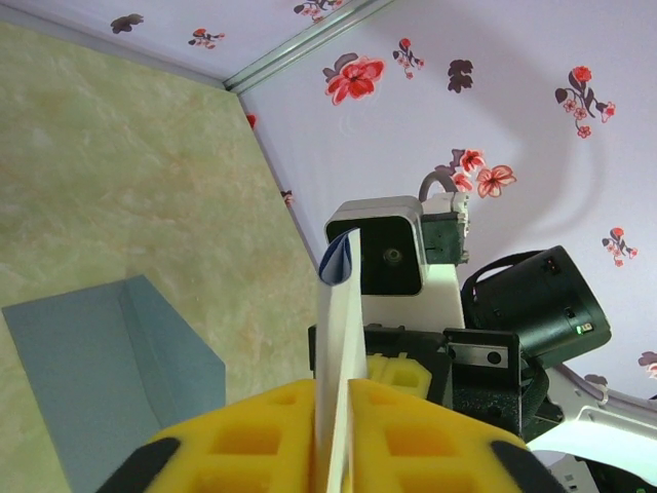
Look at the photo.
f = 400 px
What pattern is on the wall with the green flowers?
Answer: The flowers on that surface are red and pink, not green, and they are scattered with dark leaves on a pale background.
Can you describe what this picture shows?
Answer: Yellow gripper fingers hold a thin folded white piece with a dark blue inside, near a robot arm with black and silver devices, a marbled greenish surface with a folded blue-grey piece on it, and a pale floral-patterned surface.
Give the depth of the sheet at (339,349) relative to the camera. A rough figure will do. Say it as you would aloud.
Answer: Eight centimetres
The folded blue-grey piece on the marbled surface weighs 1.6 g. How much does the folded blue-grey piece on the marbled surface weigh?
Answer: It weighs 1.6 g.
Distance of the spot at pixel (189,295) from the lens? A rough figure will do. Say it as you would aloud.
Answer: Forty-six centimetres
